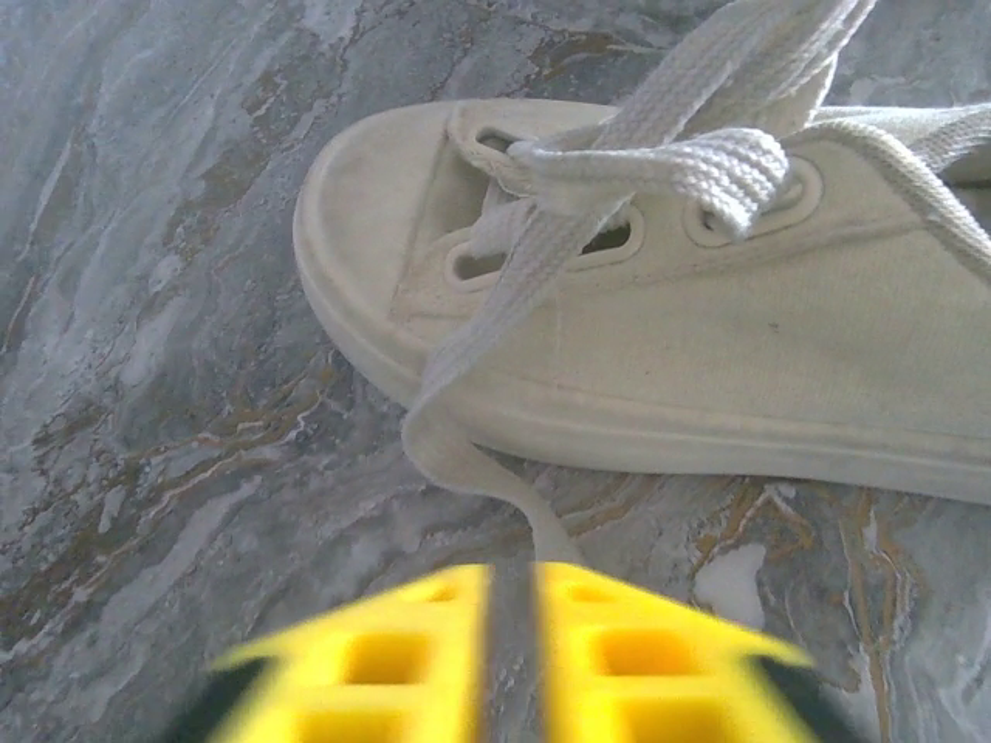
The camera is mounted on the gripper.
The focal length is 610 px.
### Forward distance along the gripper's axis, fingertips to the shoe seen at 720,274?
Around 4.1 centimeters

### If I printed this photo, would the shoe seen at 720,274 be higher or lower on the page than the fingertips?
Higher

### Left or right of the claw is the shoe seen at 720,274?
Right

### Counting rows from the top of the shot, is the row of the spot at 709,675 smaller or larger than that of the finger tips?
Larger

